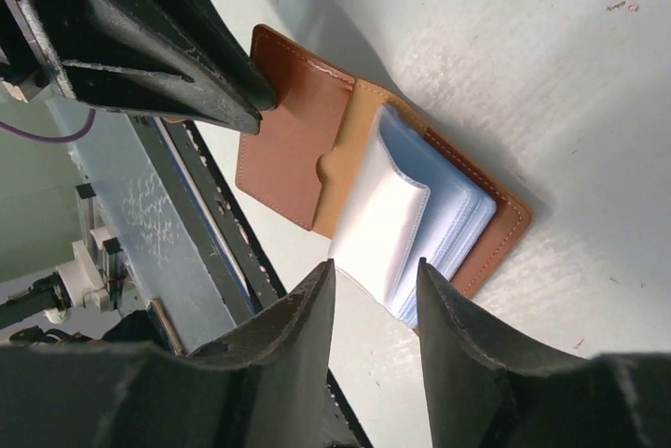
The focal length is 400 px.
Euclidean distance to the card holder at [300, 161] from fingertips - 98 mm.
